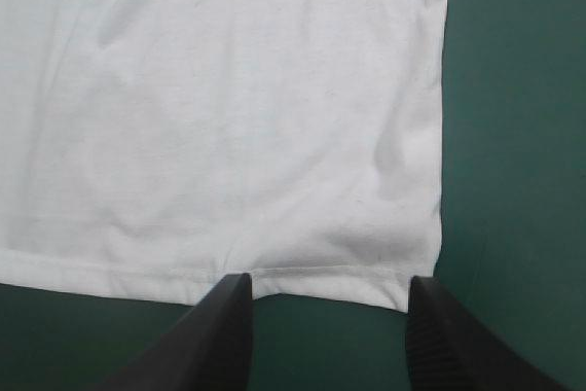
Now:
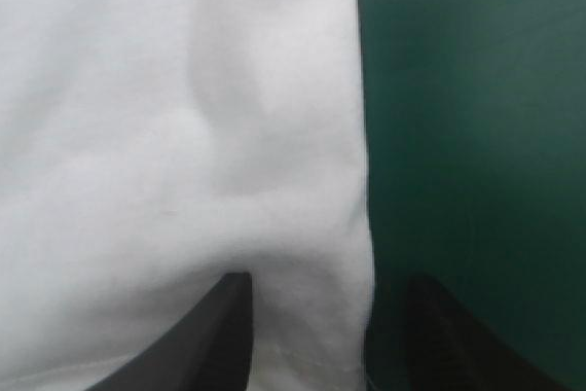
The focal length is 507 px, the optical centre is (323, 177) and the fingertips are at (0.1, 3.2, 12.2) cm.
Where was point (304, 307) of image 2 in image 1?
[409, 251]
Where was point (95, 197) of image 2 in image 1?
[329, 195]
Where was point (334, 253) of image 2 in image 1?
[425, 225]
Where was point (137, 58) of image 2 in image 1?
[355, 146]
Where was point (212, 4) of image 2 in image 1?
[389, 129]
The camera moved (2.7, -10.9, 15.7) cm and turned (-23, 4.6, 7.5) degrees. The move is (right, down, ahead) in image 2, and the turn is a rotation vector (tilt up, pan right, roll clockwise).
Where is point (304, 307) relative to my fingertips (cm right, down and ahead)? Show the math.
In image 1: (409, 251)
Lens distortion: small
With the camera's turn undone = (409, 251) rotated by (23, -4.6, -7.5) degrees = (364, 35)
Parallax in y = 35 - 307 = -272 px
Pixels from centre = 35 - 177 = -142 px
Depth = (focal length · move down - pixels from centre · move ahead) / parallax = (507 · (-10.9) - (-142) · 15.7) / (-272) = (-5526.3 - (-2229.4)) / (-272) = -3296.9 / (-272) = 12.1 cm
Right of the camera = (x - centre x) · depth / focal length = (304 - 323) · 12.1 / 507 = -0.5 cm
Down from the camera = (y - centre y) · depth / focal length = (307 - 177) · 12.1 / 507 = 3.1 cm
From the fingertips = (right, down, depth) - fingertips = (-0.5, 3.1, 12.1) - (0.1, 3.2, 12.2) = (-0.6, -0.1, -0.1) cm
Between the fingers? yes
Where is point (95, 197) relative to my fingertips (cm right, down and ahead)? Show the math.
In image 1: (329, 195)
Lens distortion: small
With the camera's turn undone = (329, 195) rotated by (23, -4.6, -7.5) degrees = (275, -15)
Parallax in y = -15 - 197 = -212 px
Pixels from centre = -15 - 177 = -192 px
Depth = (focal length · move down - pixels from centre · move ahead) / parallax = (507 · (-10.9) - (-192) · 15.7) / (-212) = (-5526.3 - (-3014.4)) / (-212) = -2511.9 / (-212) = 11.8 cm
Right of the camera = (x - centre x) · depth / focal length = (95 - 323) · 11.8 / 507 = -5.3 cm
Down from the camera = (y - centre y) · depth / focal length = (197 - 177) · 11.8 / 507 = 0.5 cm
From the fingertips = (right, down, depth) - fingertips = (-5.3, 0.5, 11.8) - (0.1, 3.2, 12.2) = (-5.4, -2.7, -0.4) cm
Between the fingers? no
